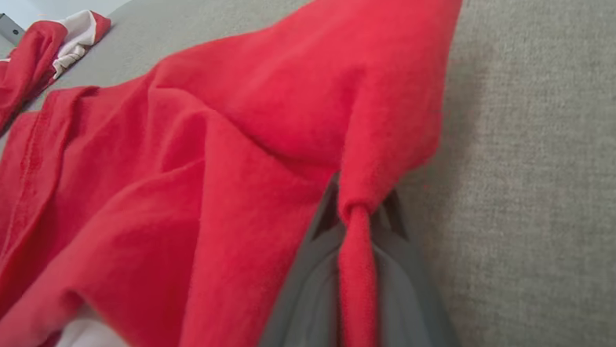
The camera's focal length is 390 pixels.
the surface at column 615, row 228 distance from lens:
84 millimetres
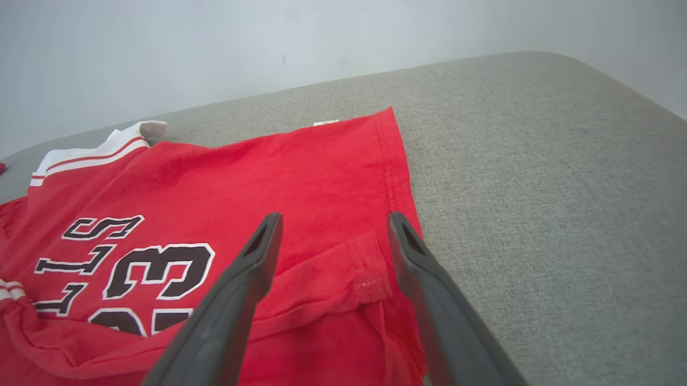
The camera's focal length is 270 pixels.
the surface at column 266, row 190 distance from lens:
214 millimetres
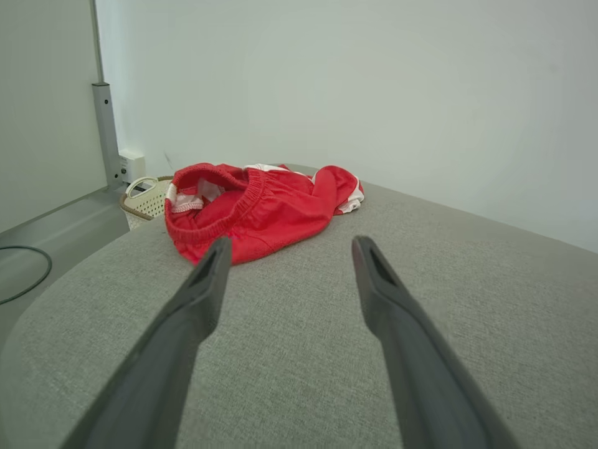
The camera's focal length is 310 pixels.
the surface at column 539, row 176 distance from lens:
562 millimetres
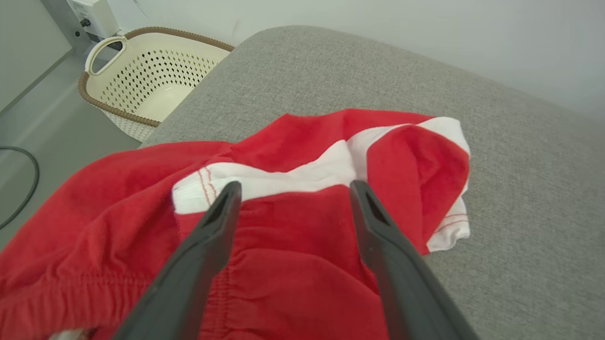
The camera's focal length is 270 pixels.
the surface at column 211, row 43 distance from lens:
452 millimetres
